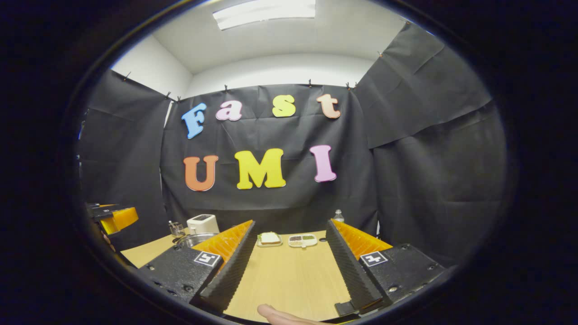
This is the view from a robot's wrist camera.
what is distance of the surface at 279,169 to the camera
1070mm
At what distance from the camera does the surface at 319,225 appear?
1012mm
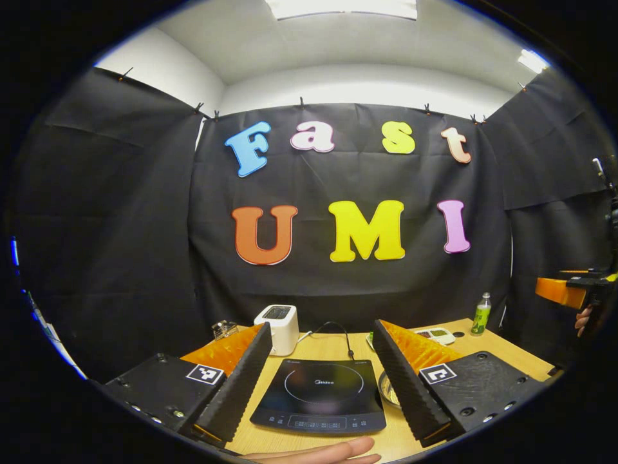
what is distance of the surface at 250,87 to the camera
1570mm
At what distance from the camera does the surface at 190,273 appear?
860mm
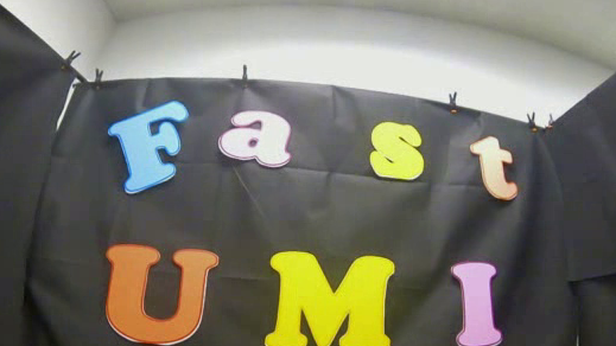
what is distance of the surface at 198,130 to the camera
1201mm
At what distance from the camera does the surface at 240,184 appear?
1103mm
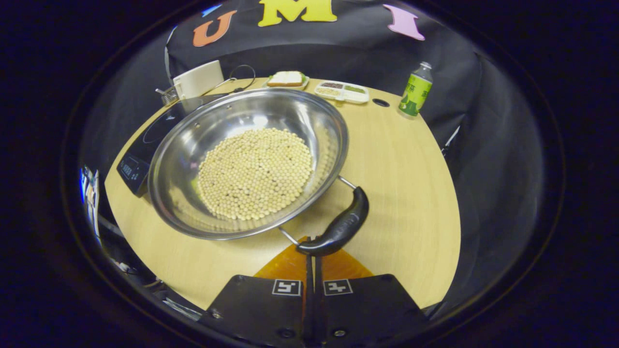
what is distance of the surface at 316,225 to the camera
179mm
At what distance from the camera does the surface at 401,179 appear?
220mm
